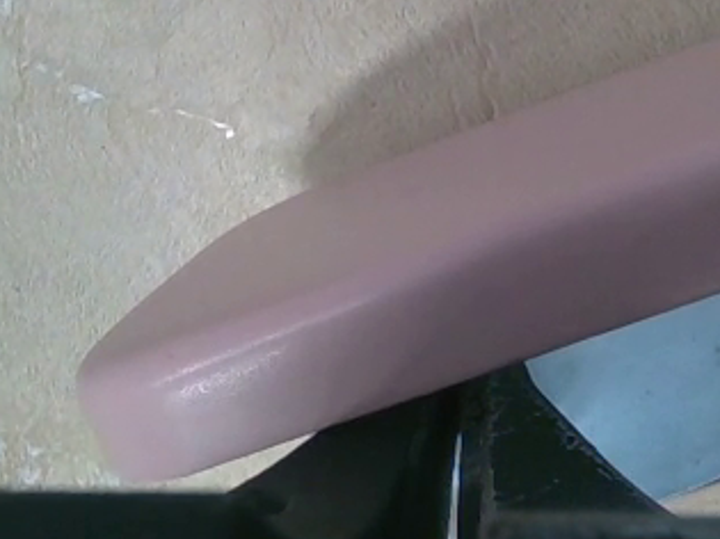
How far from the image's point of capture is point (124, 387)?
101 mm

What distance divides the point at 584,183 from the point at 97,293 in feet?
0.430

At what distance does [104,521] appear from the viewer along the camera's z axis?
0.035 m

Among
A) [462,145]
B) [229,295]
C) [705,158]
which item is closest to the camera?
[705,158]

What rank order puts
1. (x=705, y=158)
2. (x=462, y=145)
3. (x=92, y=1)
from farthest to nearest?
(x=92, y=1) > (x=462, y=145) > (x=705, y=158)

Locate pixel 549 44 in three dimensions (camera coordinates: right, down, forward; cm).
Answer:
(3.4, -4.1, 15.7)

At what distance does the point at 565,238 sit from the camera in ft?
0.279

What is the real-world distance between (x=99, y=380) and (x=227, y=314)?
1.6 cm

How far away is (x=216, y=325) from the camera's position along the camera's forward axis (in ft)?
0.323

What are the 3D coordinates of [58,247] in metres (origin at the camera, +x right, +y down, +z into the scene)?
(-0.059, -0.005, 0.191)

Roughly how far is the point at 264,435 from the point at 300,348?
11mm

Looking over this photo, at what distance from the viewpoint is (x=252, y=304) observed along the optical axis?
0.322 ft

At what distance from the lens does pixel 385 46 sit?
6.43 inches

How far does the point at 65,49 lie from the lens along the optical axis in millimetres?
175

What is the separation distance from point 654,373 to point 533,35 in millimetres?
69

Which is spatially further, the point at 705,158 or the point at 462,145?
the point at 462,145

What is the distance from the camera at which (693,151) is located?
0.082 meters

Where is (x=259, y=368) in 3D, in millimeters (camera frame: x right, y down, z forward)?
(-10, 10, 95)

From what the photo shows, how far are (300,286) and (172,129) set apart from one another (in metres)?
0.091

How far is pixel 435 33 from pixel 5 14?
8.1cm

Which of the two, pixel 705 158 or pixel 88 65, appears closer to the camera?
pixel 705 158

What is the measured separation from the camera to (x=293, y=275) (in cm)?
10.3

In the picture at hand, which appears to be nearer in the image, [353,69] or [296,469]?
[296,469]
